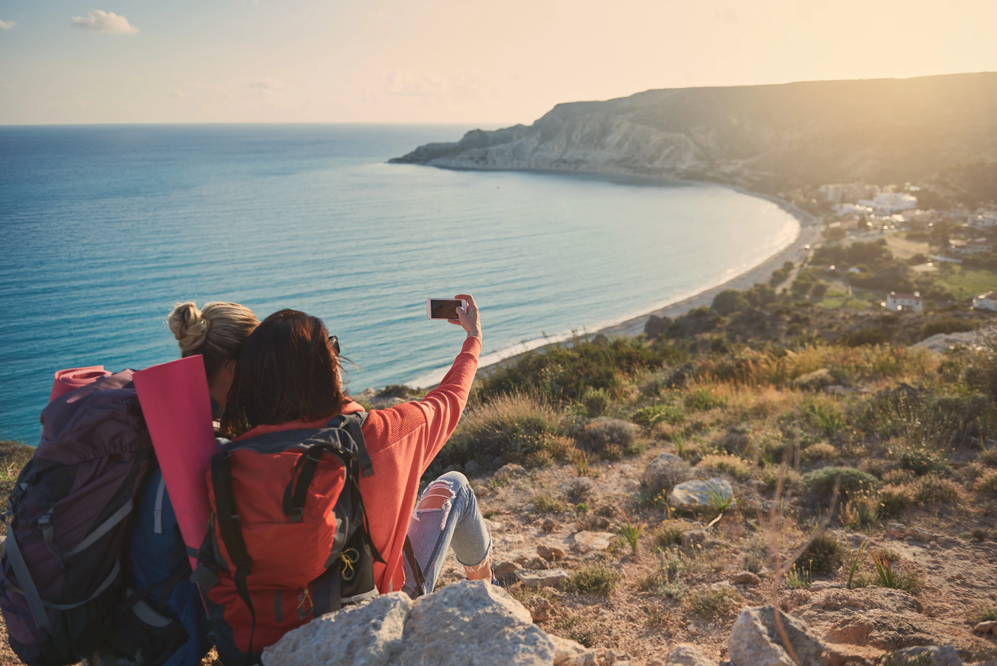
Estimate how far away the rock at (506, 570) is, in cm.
321.9
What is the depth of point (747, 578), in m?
2.998
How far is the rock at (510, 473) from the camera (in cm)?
477.7
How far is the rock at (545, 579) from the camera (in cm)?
307.8
